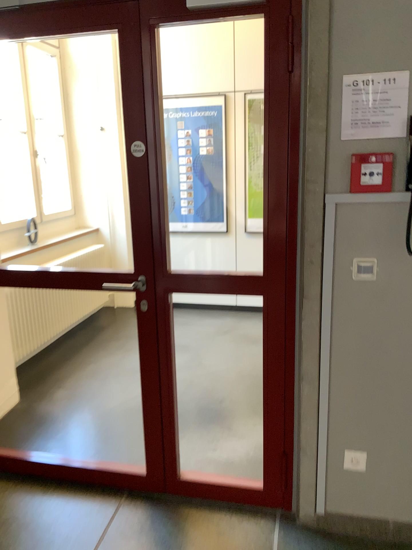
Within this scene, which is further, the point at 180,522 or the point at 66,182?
the point at 66,182

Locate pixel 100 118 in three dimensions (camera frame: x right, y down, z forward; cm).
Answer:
(-105, -152, 463)

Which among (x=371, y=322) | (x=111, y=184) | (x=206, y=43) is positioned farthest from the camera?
(x=111, y=184)

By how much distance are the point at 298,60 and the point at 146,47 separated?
58cm

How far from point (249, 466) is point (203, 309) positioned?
8.41ft

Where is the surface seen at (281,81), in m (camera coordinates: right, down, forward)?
(0.27, -0.67, 1.66)

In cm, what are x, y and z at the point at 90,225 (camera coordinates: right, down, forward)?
(-122, -46, 488)

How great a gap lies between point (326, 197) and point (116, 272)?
97 cm

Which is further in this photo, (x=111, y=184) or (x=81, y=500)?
(x=111, y=184)

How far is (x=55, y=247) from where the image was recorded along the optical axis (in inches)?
163

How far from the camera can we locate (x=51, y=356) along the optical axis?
148 inches

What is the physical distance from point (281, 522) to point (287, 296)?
1.05 m

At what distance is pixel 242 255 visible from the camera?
4609 mm

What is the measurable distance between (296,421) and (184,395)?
4.19 ft

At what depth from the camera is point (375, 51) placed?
59.9 inches

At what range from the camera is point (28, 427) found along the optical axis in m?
2.77

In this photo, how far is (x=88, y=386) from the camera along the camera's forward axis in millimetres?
3268

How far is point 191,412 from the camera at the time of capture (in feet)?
9.45

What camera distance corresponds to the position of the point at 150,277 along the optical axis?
6.38 feet

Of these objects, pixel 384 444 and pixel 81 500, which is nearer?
pixel 384 444

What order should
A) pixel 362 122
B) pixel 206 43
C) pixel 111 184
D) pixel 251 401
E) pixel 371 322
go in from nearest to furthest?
pixel 362 122, pixel 371 322, pixel 251 401, pixel 206 43, pixel 111 184

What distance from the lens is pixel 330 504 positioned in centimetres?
192

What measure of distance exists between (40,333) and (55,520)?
6.13 feet
